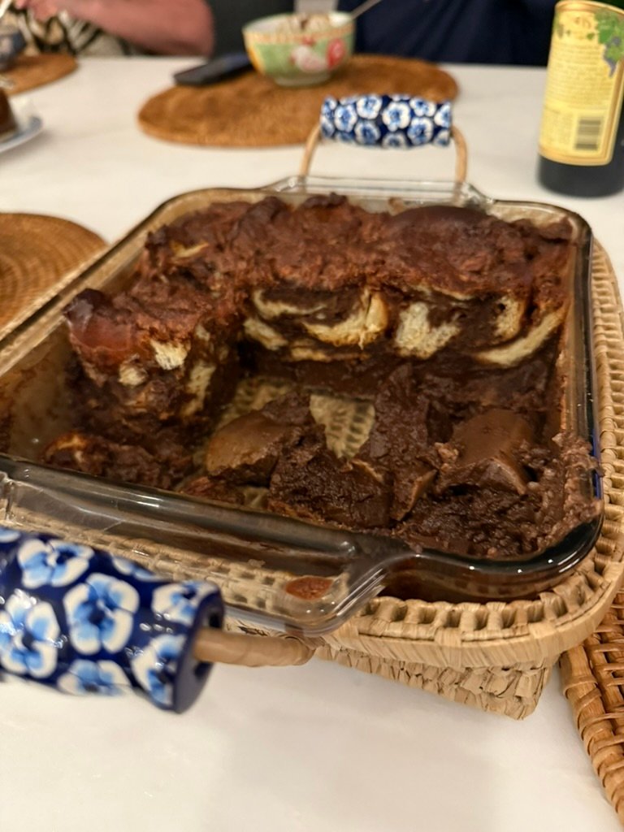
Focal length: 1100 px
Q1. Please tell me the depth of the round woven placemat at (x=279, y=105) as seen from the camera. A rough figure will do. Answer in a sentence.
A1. I'd say 1.3 meters.

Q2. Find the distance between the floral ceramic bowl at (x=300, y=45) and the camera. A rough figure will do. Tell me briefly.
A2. 1.2 meters from the camera.

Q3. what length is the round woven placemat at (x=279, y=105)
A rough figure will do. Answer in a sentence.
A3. I'd put the round woven placemat at (x=279, y=105) at 0.4 meters.

